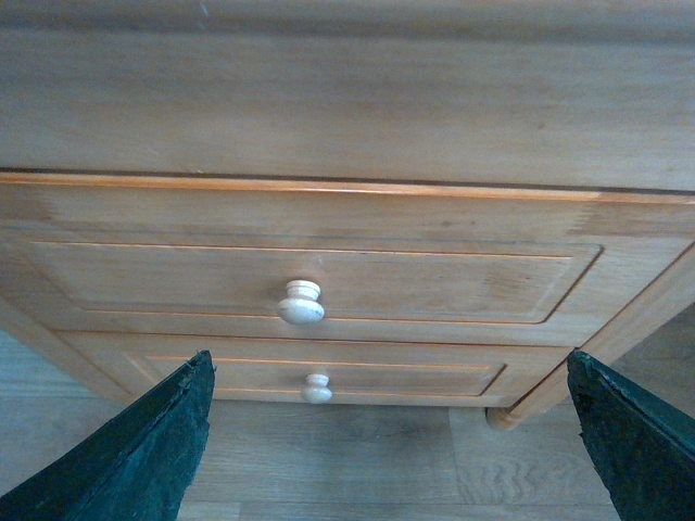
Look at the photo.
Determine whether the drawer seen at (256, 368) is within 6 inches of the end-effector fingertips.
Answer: No
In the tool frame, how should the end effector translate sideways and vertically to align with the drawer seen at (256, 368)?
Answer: 8.2 centimetres left, then 17.5 centimetres down
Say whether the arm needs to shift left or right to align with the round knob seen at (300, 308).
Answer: Left
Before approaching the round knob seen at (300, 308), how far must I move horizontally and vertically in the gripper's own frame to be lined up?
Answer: 3.2 centimetres left, then 5.8 centimetres down
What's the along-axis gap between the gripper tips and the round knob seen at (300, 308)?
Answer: 10.1 centimetres
